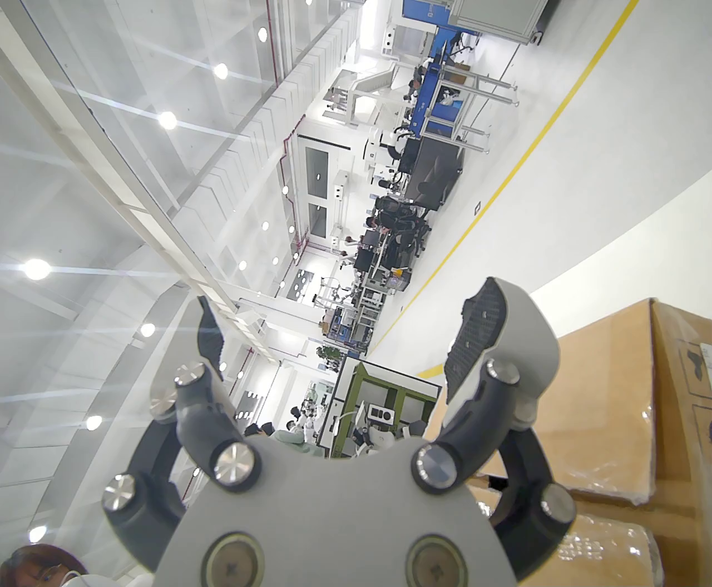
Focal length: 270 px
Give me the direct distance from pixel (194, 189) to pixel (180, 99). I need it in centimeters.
115.2 centimeters or so.
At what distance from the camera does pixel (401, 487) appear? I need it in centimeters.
It's 5.3 centimeters away.
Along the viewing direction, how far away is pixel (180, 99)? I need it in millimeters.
It's roughly 3250 millimeters from the lens.
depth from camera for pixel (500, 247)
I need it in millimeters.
The camera is 1875 millimeters from pixel (500, 247).
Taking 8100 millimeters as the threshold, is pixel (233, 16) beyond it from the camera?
no
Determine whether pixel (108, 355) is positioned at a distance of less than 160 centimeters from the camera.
no
